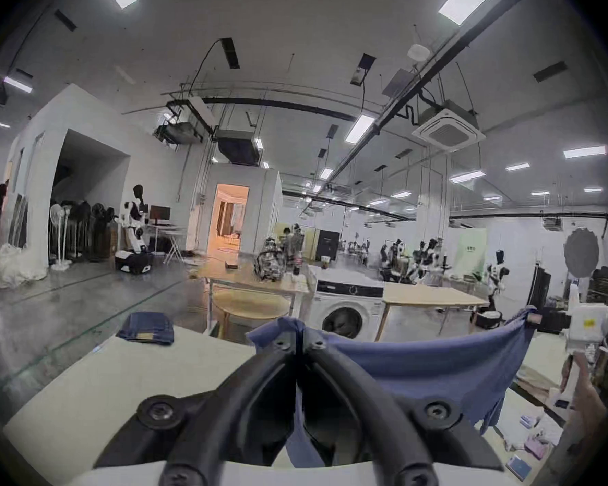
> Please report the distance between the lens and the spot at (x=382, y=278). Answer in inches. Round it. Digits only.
257
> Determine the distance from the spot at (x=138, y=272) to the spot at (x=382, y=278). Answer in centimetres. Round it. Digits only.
696
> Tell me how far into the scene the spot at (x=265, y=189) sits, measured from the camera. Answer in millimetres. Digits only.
6235
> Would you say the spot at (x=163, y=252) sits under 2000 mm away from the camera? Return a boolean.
false
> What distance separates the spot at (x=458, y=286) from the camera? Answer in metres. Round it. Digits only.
3.80
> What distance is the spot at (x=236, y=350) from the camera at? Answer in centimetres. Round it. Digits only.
81
